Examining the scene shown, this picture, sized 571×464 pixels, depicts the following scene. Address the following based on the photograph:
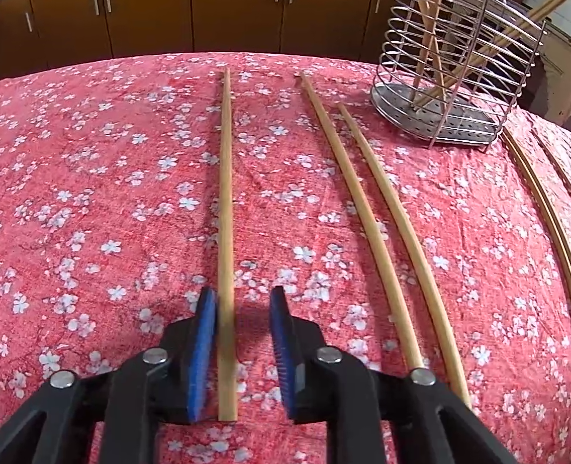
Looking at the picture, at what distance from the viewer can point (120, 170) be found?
16.8 cm

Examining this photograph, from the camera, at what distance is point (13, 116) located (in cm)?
19.2

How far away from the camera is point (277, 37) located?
1.16 meters

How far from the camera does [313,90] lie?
0.24m

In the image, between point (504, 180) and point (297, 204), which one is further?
point (504, 180)

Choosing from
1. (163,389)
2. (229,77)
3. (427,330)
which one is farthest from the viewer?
(229,77)

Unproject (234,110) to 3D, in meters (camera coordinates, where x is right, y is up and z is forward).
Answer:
(-0.036, 0.091, 0.217)

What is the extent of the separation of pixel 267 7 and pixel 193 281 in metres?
1.30

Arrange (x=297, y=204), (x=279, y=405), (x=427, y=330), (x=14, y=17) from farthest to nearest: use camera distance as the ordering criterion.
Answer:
(x=14, y=17) → (x=297, y=204) → (x=427, y=330) → (x=279, y=405)

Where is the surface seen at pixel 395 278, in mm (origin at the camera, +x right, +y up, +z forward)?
(54, -23, 144)

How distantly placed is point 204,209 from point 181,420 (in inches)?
4.52

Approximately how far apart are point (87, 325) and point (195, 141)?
132 mm

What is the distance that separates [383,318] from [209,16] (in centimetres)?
133.3

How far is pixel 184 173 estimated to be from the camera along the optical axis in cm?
17.2

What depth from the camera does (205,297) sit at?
0.11 meters

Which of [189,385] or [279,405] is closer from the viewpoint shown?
[189,385]

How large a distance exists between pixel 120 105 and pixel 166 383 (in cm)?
22.5

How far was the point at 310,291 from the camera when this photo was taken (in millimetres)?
139

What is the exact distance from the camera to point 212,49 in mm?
1163

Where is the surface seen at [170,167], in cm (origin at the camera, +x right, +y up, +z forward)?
(-6.9, 3.9, 17.5)

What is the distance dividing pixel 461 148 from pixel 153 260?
255 mm

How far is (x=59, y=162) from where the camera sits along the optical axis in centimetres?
16.6

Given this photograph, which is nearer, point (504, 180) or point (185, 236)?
point (185, 236)
